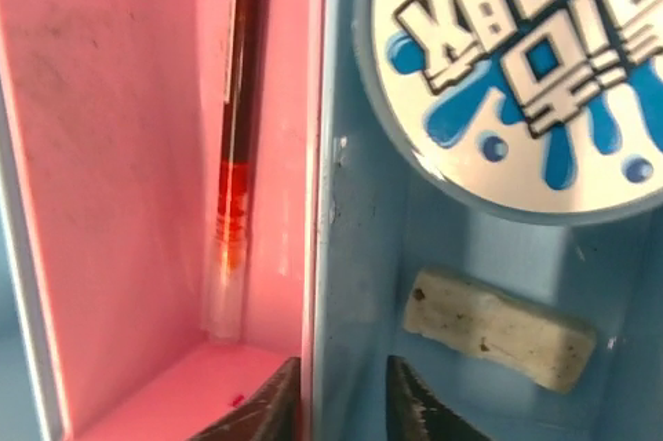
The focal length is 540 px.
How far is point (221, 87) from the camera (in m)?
0.174
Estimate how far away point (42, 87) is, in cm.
12.6
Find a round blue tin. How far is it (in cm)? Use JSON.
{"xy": [560, 90], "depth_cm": 8.4}
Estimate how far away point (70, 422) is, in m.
0.150
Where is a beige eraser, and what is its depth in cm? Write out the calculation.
Position in the image: (490, 324)
Edge pixels: (409, 296), (586, 362)
Size in the image = √((586 − 409)² + (362 − 296)²) = 189 px
Actual size ≈ 5.8 cm
Depth = focal length × actual size ÷ size in the image = 540 × 5.8 ÷ 189 = 16.6 cm
